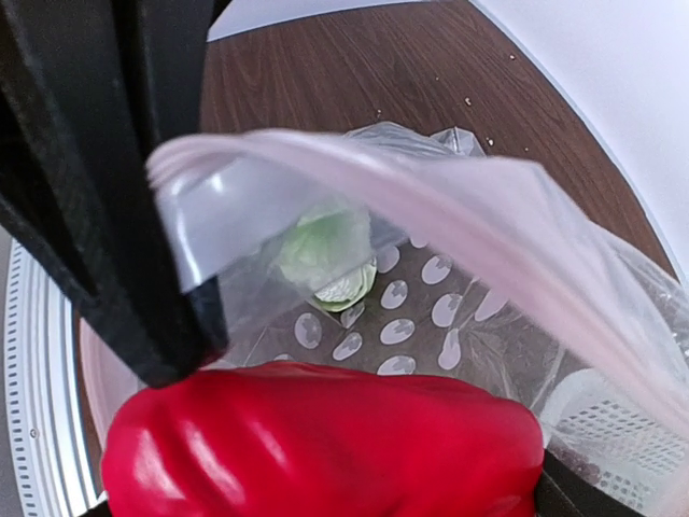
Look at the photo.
[request] How would the gripper need to translate, in its own coordinates, for its tips to touch the pepper located at (324, 442)? Use mm. Positive means right and up and forward.
[reply] [-6, 39, -26]
